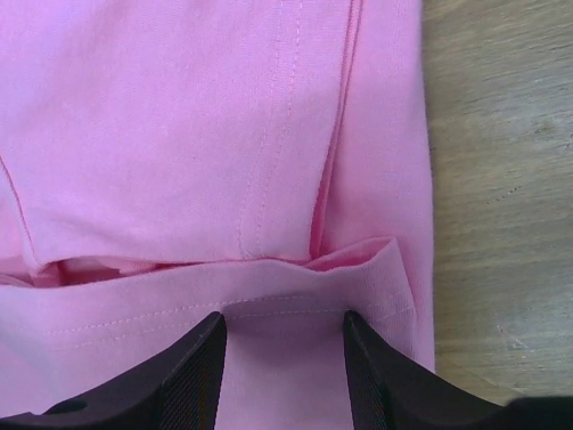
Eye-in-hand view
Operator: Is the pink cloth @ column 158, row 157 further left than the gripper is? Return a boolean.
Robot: True
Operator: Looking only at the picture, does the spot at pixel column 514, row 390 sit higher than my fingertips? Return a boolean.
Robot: False
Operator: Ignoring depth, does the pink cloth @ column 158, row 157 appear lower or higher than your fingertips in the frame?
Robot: Higher
